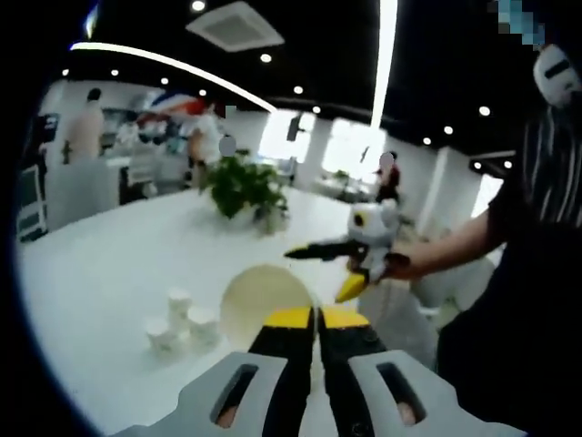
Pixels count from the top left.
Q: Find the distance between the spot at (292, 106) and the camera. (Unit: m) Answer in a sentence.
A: The camera is separated from the spot at (292, 106) by 5.039 m.
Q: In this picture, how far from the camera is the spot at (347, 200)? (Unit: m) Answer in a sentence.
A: Seen from the camera, the spot at (347, 200) lies at a depth of 3.230 m.
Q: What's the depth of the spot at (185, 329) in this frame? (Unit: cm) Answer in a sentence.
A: The spot at (185, 329) has a depth from the camera of 29.9 cm.
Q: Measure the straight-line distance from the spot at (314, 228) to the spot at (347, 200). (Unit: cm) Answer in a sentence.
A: From the spot at (314, 228) to the spot at (347, 200) it is 227.0 cm.
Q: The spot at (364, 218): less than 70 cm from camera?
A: Yep.
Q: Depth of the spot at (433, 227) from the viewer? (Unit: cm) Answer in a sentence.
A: From the lens, the spot at (433, 227) is about 388.2 cm away.
